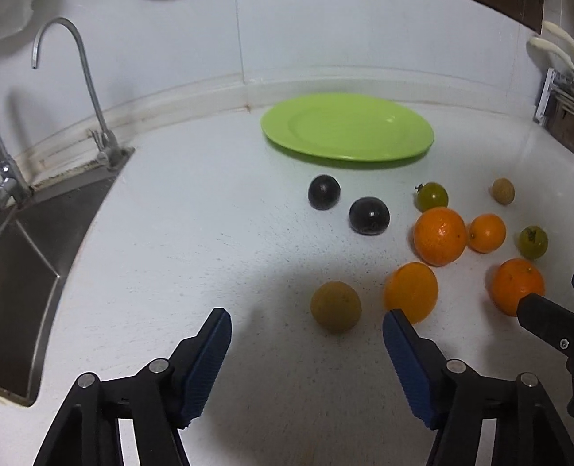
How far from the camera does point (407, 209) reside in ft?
0.712

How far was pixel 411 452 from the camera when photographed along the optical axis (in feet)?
0.299

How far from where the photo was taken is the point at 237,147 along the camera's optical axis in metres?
0.317

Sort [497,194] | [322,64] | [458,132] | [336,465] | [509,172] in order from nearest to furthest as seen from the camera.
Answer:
[336,465] < [497,194] < [509,172] < [458,132] < [322,64]

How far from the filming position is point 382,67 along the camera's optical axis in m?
0.395

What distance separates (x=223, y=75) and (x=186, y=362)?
1.430 feet

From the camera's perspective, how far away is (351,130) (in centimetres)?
32.2

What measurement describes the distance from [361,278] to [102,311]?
19.1 cm

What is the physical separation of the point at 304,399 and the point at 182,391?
79 millimetres

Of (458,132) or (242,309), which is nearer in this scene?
(242,309)

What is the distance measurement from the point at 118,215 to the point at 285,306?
0.205 metres

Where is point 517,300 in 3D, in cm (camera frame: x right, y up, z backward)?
(14.3, -4.1, -12.1)

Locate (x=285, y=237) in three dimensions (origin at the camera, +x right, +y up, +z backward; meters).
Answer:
(-0.002, -0.004, -0.203)

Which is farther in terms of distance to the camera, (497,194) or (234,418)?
(497,194)

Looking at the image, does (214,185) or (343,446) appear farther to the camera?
(214,185)

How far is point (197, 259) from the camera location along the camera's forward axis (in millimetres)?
194

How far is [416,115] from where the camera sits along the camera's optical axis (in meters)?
0.325

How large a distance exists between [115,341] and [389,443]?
0.581ft

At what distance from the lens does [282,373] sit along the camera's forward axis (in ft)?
0.433

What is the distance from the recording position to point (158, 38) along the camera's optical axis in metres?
0.315

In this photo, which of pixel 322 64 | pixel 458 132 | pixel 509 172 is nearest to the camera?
pixel 509 172

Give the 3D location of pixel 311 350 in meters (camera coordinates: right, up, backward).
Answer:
(0.013, -0.065, -0.140)

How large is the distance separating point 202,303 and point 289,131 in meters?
0.227
